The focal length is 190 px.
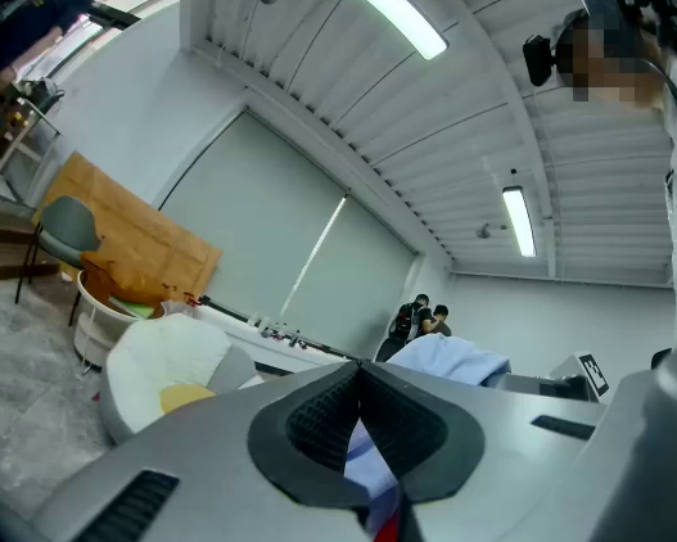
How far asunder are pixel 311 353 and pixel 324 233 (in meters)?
1.641

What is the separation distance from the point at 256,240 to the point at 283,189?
29.22 inches

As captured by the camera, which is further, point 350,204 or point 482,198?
point 350,204

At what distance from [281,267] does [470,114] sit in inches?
104.13

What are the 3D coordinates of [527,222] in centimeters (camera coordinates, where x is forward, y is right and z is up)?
(149.5, 200.6, 51.6)

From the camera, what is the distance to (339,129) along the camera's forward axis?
86.91 inches

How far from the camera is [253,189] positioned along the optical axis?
2172mm

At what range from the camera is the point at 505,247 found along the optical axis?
2.572 m

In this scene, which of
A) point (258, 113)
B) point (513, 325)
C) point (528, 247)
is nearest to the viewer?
point (528, 247)

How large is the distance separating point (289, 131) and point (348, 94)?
0.934 metres

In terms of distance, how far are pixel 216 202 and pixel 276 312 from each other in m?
1.504

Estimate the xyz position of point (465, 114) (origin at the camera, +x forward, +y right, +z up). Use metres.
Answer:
(1.276, 1.153, 1.466)

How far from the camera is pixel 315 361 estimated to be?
246.5 cm

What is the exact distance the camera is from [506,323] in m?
2.617

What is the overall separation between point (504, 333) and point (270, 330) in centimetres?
369.4

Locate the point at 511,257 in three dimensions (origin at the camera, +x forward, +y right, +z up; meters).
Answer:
(2.691, 3.079, 0.232)

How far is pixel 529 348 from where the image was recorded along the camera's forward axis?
7.024 feet

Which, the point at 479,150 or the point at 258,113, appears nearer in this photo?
the point at 479,150

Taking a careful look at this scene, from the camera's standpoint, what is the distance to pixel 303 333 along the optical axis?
2593mm

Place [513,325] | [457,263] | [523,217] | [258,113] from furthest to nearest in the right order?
[457,263] > [513,325] > [258,113] > [523,217]

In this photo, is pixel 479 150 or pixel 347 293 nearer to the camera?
pixel 479 150

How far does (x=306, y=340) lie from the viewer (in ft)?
8.566

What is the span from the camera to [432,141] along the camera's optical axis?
1757 mm
